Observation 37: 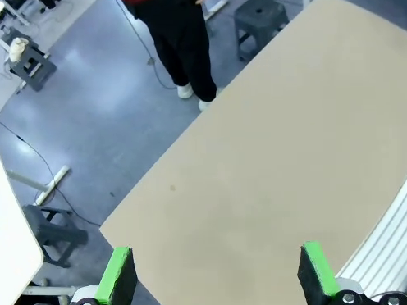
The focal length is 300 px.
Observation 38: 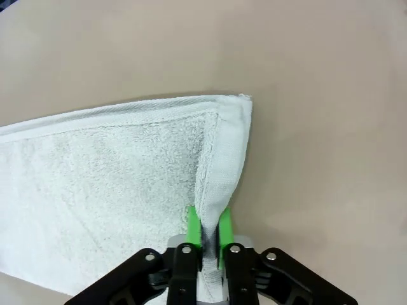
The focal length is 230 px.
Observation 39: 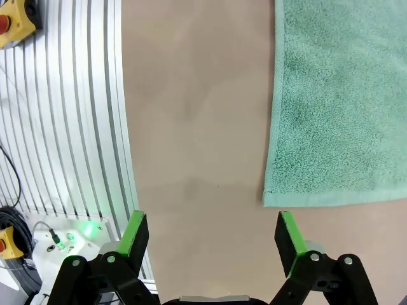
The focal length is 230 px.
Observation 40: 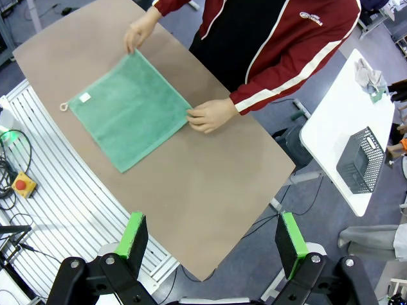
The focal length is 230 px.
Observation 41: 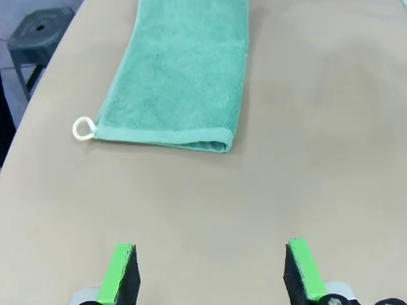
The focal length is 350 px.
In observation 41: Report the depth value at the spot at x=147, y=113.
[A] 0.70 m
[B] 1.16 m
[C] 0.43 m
[C] 0.43 m
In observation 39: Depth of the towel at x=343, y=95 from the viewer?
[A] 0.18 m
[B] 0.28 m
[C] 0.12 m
[A] 0.18 m
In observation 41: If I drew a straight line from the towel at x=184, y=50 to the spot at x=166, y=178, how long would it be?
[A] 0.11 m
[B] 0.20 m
[B] 0.20 m
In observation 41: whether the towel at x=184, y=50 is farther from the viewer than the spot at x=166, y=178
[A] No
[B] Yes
[B] Yes
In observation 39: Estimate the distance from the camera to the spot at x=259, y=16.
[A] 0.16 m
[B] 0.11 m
[A] 0.16 m
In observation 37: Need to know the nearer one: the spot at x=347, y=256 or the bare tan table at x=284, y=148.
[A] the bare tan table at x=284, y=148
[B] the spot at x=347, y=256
[B] the spot at x=347, y=256
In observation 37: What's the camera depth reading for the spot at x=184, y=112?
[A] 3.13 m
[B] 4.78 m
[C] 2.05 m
[C] 2.05 m
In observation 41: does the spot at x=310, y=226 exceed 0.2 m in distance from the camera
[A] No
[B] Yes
[B] Yes
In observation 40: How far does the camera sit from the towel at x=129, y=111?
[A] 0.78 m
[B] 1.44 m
[A] 0.78 m
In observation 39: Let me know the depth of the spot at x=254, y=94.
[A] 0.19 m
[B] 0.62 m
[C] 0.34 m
[A] 0.19 m
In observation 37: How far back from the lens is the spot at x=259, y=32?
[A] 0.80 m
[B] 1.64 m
[B] 1.64 m
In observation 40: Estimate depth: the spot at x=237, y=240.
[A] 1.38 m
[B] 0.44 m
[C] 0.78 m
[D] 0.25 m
[C] 0.78 m
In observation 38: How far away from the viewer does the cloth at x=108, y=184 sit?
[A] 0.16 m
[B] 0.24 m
[A] 0.16 m
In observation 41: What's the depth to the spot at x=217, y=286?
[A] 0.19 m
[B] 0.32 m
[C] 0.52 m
[B] 0.32 m
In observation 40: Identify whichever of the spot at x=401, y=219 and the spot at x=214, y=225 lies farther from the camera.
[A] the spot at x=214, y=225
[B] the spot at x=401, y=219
[B] the spot at x=401, y=219
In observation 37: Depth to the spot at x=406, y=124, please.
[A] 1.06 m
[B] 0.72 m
[B] 0.72 m
